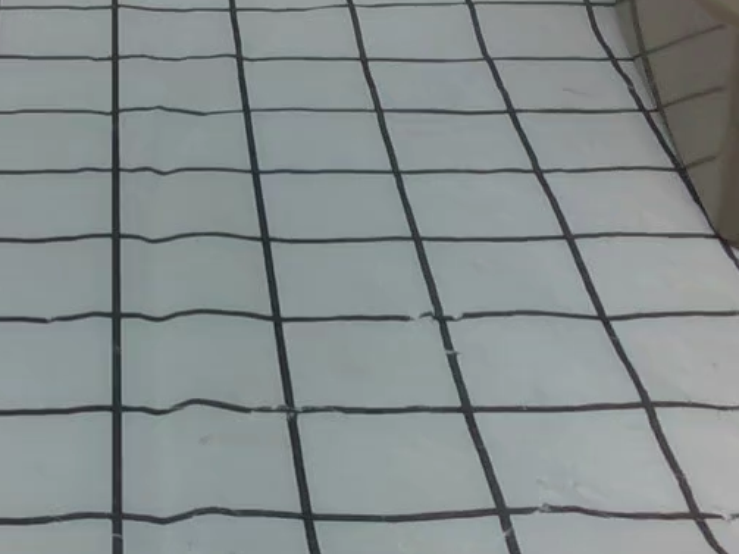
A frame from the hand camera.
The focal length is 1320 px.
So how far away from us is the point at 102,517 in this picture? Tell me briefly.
Depth: 0.302 m.
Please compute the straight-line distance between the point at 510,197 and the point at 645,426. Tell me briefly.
About 0.105 m.
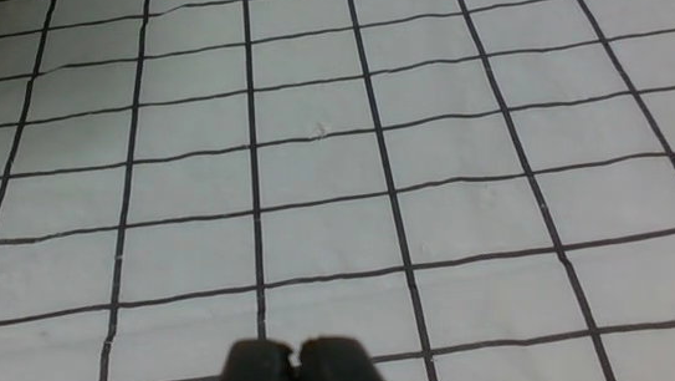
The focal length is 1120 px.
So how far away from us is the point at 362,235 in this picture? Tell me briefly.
Depth: 0.384 m.
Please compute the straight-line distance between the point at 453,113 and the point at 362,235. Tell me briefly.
About 0.077 m.
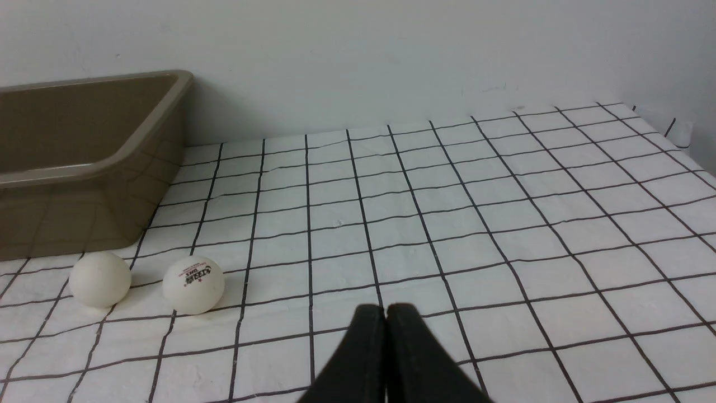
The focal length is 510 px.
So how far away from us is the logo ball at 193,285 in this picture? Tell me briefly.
Depth: 0.346 m.
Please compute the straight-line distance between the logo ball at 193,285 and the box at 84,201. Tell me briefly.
About 0.128 m.
